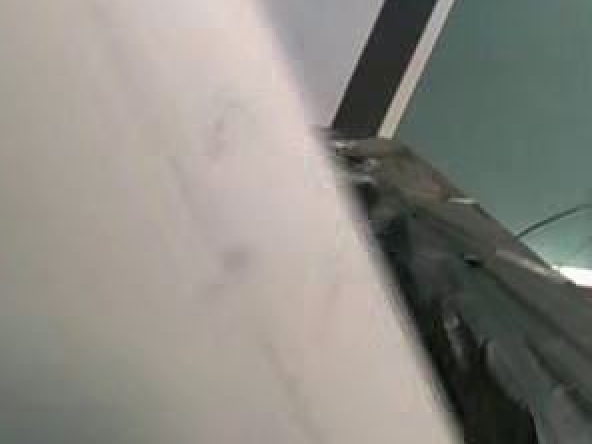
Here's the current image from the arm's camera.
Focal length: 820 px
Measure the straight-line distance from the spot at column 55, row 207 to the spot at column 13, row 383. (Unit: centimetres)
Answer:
1.5 cm
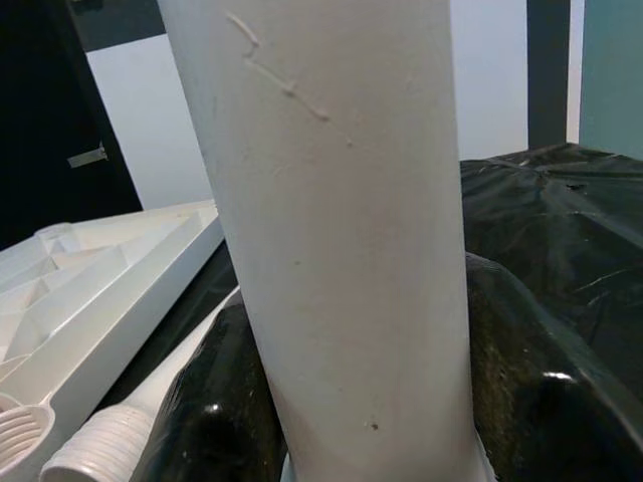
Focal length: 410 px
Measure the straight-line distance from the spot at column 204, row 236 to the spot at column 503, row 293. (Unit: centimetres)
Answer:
38.7 cm
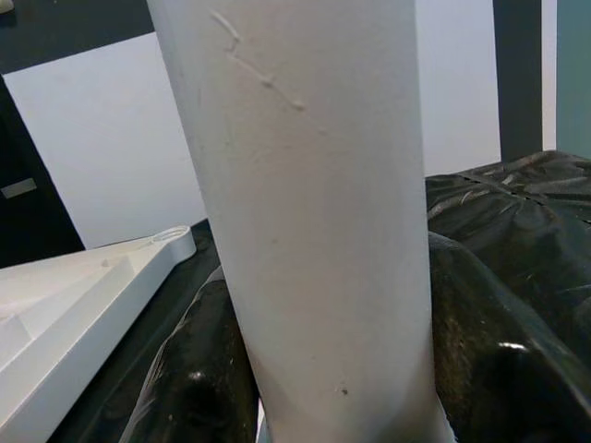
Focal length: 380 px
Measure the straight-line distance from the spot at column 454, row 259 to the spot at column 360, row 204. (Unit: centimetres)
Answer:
2.4 cm
